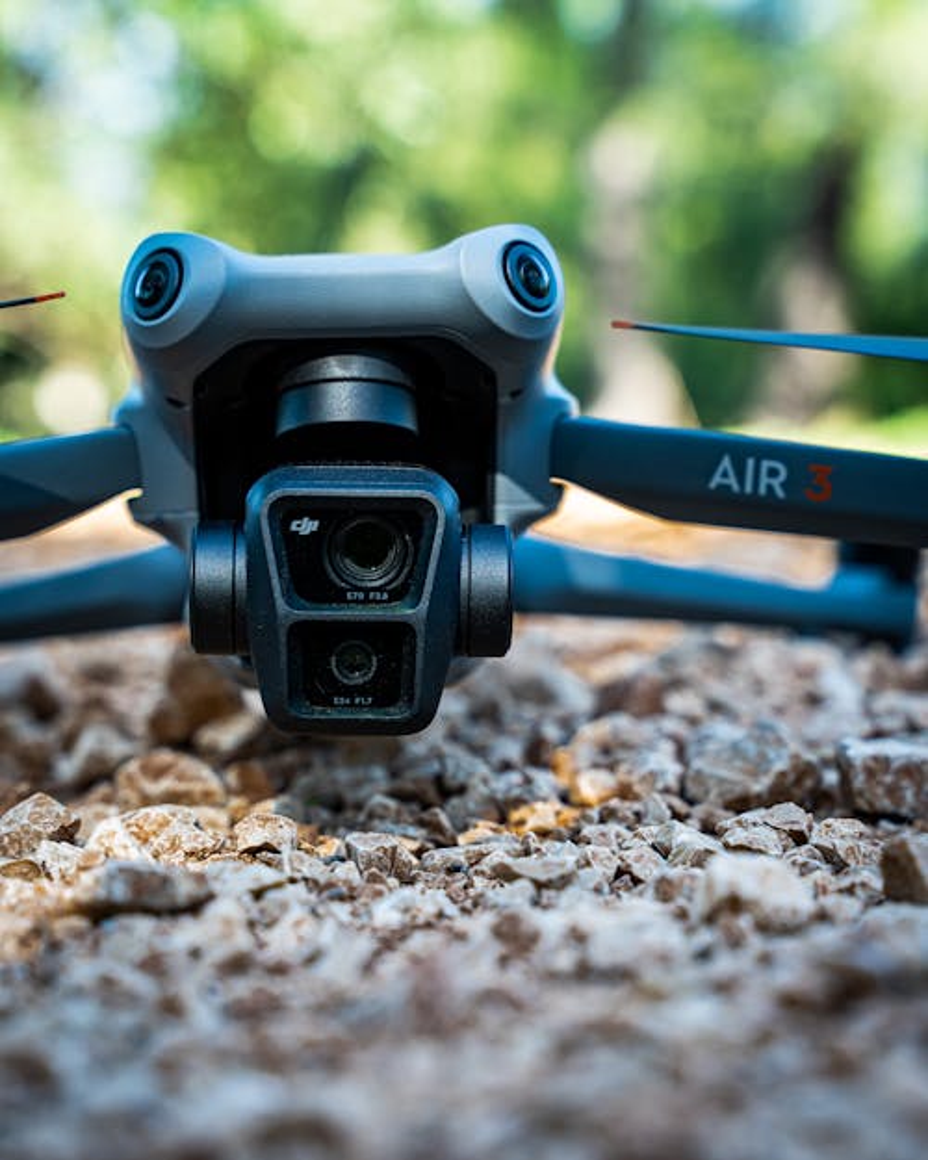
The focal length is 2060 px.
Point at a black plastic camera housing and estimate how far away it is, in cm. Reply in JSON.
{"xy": [351, 594], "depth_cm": 36.2}
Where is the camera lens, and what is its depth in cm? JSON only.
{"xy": [368, 552], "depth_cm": 36.4}
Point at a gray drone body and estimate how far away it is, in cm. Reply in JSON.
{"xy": [348, 318], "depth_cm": 37.7}
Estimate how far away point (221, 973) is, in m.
0.312
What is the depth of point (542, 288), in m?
0.392
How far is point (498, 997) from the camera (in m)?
0.298
